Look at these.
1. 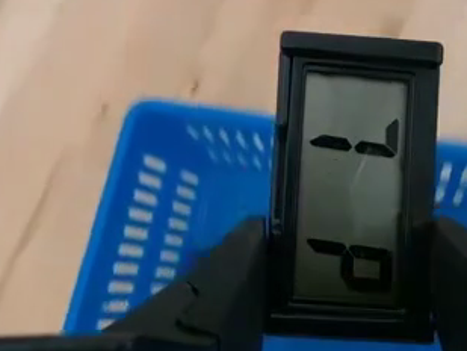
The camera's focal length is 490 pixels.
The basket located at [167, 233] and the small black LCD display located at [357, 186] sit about 13.6 cm from each other.
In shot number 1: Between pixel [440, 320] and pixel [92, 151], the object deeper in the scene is pixel [92, 151].
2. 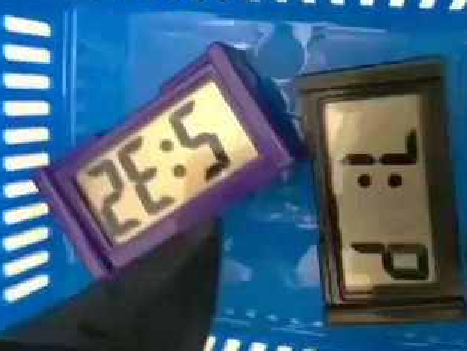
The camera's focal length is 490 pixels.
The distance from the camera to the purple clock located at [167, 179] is 12.2 cm.
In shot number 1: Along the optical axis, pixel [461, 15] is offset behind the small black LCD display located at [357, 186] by 12.5 cm.
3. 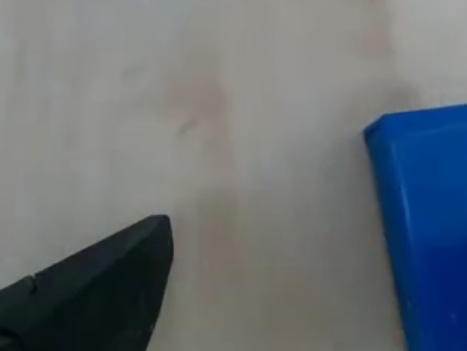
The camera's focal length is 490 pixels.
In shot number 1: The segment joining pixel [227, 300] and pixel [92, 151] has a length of 21.8 cm.
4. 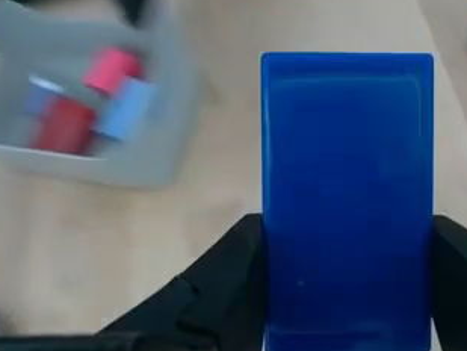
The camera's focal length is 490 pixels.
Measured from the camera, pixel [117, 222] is 40.4 cm away.
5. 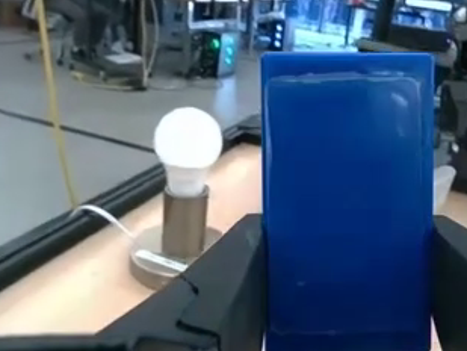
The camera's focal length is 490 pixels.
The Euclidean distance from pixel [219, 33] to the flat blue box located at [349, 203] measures 463.7 cm.
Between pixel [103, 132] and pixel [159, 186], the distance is 265.7 cm.
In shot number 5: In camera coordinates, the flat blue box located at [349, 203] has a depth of 9.5 cm.
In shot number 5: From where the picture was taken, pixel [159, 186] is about 63.3 cm away.
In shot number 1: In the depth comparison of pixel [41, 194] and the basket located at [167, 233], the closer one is the basket located at [167, 233].
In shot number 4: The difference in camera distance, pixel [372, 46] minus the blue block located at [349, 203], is 29.1 cm.
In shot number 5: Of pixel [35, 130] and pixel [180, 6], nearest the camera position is pixel [35, 130].
